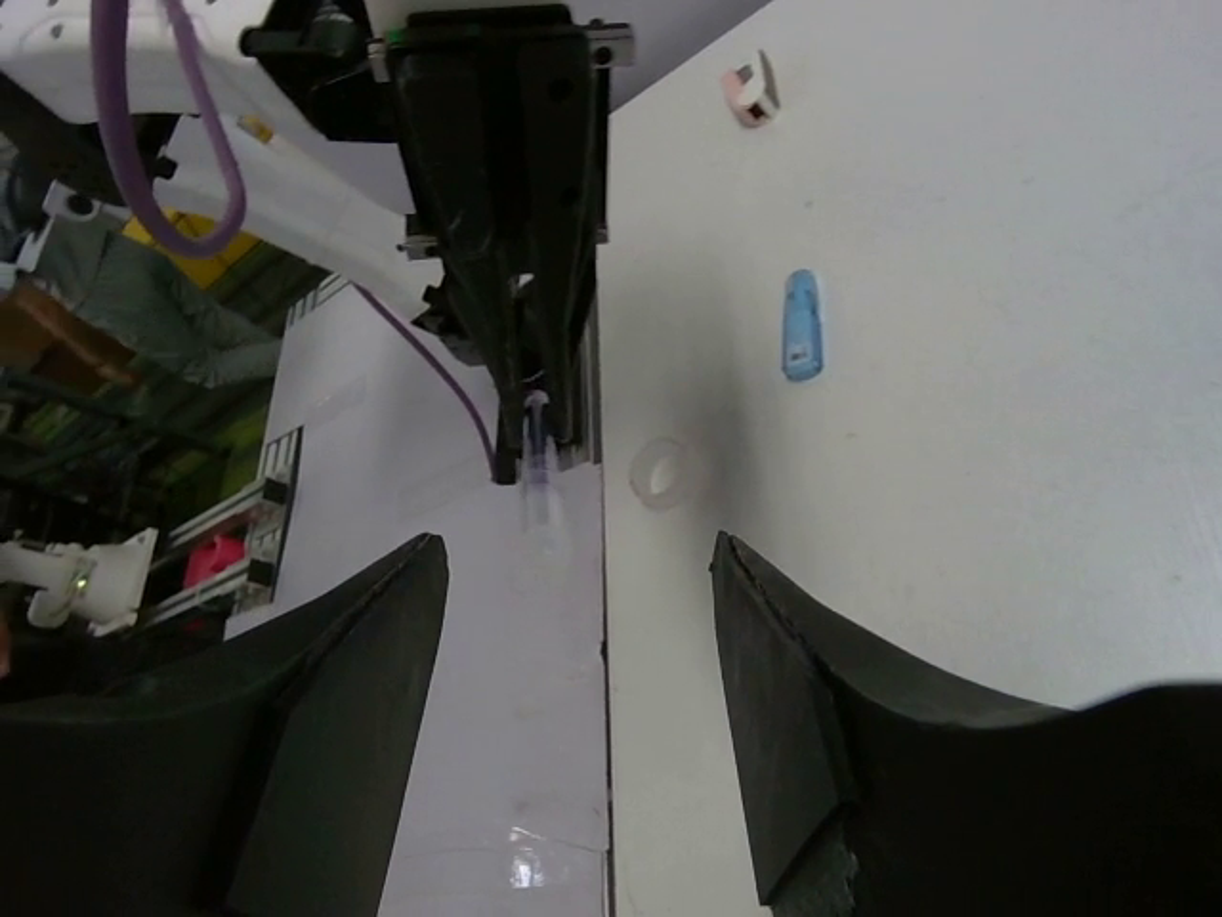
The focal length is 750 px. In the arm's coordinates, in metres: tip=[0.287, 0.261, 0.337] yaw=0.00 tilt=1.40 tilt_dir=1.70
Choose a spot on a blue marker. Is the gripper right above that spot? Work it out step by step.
Blue marker: pixel (804, 323)
Spot straight below the gripper: (976, 735)
Gap right in the image ~ -0.053 m
Gap up in the image ~ 0.274 m
Image right, in the arm's axes = (cos(yaw), sin(yaw)) = (cos(0.00), sin(0.00)) = (1.000, 0.000)
Image up, in the arm's axes = (-sin(yaw), cos(yaw)) = (0.000, 1.000)
Move = gap right * image right + gap up * image up = -0.053 * (1.000, 0.000) + 0.274 * (0.000, 1.000) = (-0.053, 0.274) m
Target = tip + move = (0.287, 0.261) + (-0.053, 0.274) = (0.234, 0.535) m
Distance to move = sqrt((-0.053)**2 + 0.274**2) = 0.279 m
Lined up (within 0.02 m)? 0.279 >= 0.02, so no
